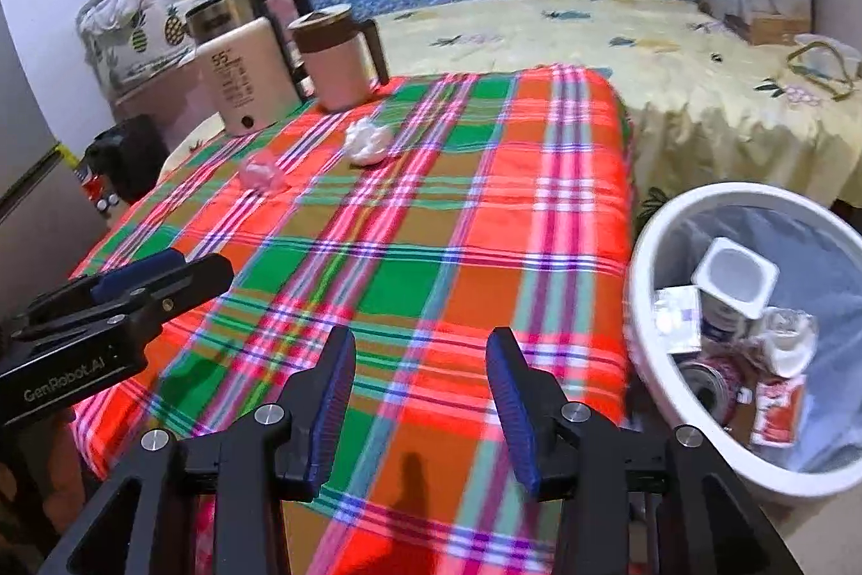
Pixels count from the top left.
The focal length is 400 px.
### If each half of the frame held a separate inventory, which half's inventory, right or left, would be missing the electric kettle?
right

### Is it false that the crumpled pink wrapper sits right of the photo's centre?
yes

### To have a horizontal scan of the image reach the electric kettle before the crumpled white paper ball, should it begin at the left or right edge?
left

